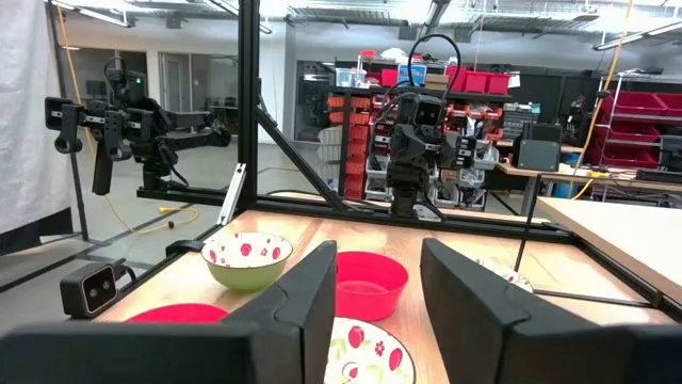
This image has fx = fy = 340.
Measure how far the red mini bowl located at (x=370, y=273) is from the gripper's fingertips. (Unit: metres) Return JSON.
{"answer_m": 0.403}
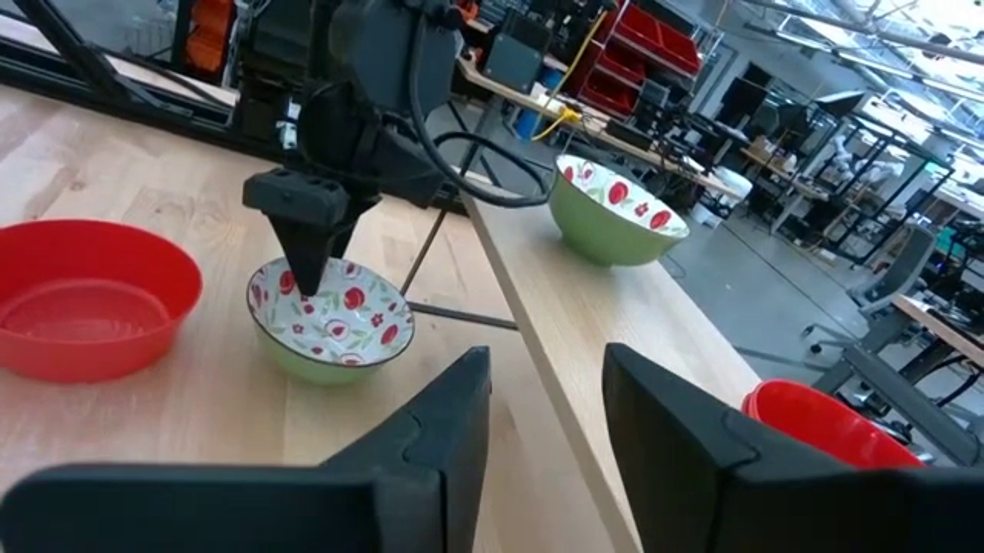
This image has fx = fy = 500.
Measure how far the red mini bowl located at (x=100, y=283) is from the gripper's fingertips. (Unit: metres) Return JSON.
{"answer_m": 0.378}
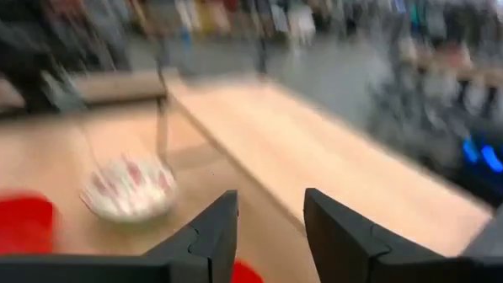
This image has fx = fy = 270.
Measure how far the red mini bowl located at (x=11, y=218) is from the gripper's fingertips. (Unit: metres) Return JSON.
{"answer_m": 0.389}
